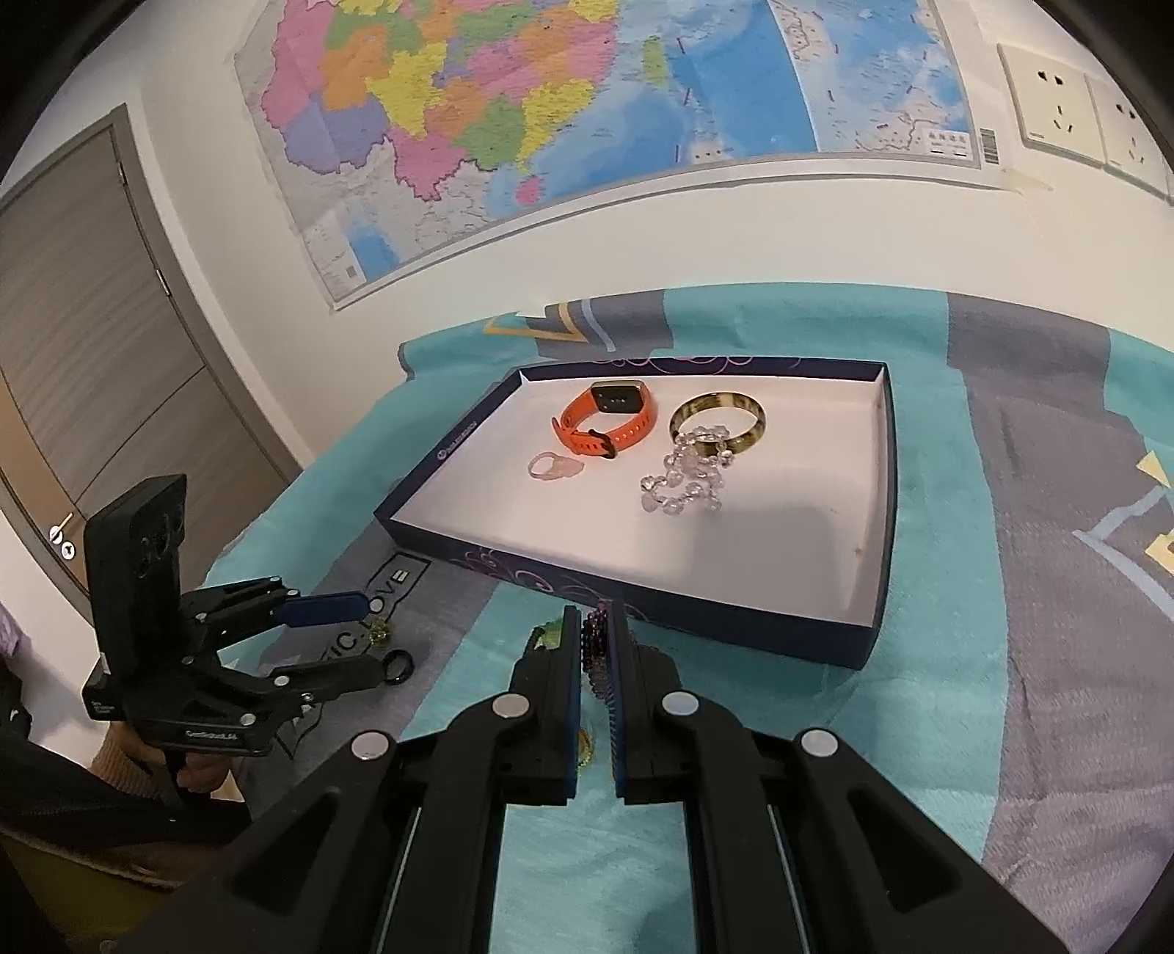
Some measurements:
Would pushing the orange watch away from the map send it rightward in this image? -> Yes.
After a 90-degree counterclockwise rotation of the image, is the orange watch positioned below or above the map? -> Above.
